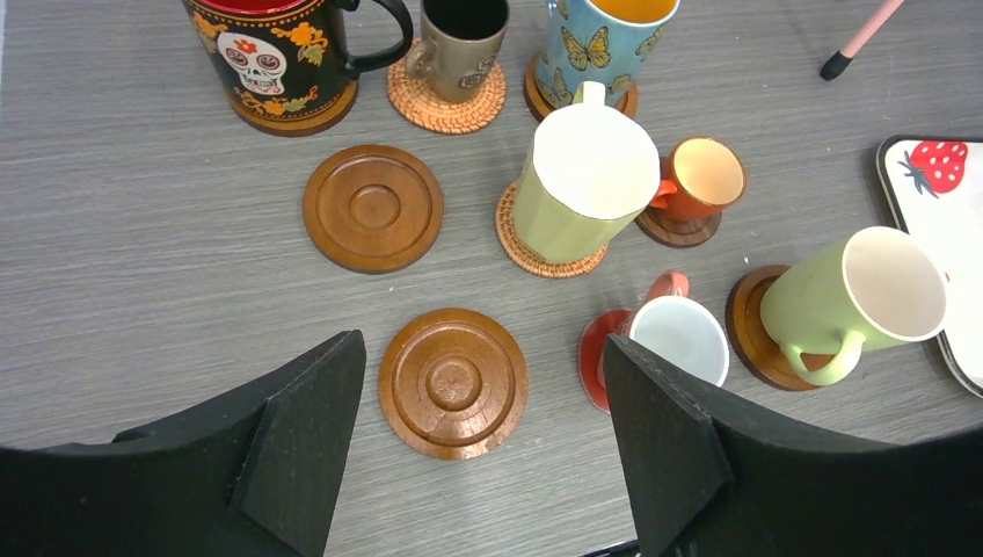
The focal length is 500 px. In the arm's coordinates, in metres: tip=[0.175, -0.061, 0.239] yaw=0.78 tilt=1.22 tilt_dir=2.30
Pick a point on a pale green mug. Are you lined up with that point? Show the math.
Pale green mug: at (879, 275)
Going straight down, the gripper lands at: (436, 409)
Gap right in the image ≈ 0.323 m
Gap up in the image ≈ 0.096 m
Image right, in the arm's axes = (cos(yaw), sin(yaw)) = (cos(0.78), sin(0.78)) = (0.711, 0.703)
Image up, in the arm's axes = (-sin(yaw), cos(yaw)) = (-0.703, 0.711)
Move = gap right × image right + gap up × image up = 0.323 × (0.711, 0.703) + 0.096 × (-0.703, 0.711) = (0.162, 0.295) m
New position = tip + move = (0.175, -0.061) + (0.162, 0.295) = (0.337, 0.234) m
Distance to move = √(0.162² + 0.295²) = 0.337 m
Lined up (within 0.02 m)? 0.337 ≥ 0.02, so no
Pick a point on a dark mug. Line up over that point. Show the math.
Dark mug: at (288, 69)
Going straight down, the gripper lands at: (436, 409)
Gap right in the image ≈ -0.116 m
Gap up in the image ≈ 0.224 m
Image right, in the arm's axes = (cos(yaw), sin(yaw)) = (cos(0.78), sin(0.78)) = (0.711, 0.703)
Image up, in the arm's axes = (-sin(yaw), cos(yaw)) = (-0.703, 0.711)
Move = gap right × image right + gap up × image up = -0.116 × (0.711, 0.703) + 0.224 × (-0.703, 0.711) = (-0.240, 0.078) m
New position = tip + move = (0.175, -0.061) + (-0.240, 0.078) = (-0.065, 0.017) m
Distance to move = √((-0.240)² + 0.078²) = 0.252 m
Lined up already (within 0.02 m)? 0.252 ≥ 0.02, so no
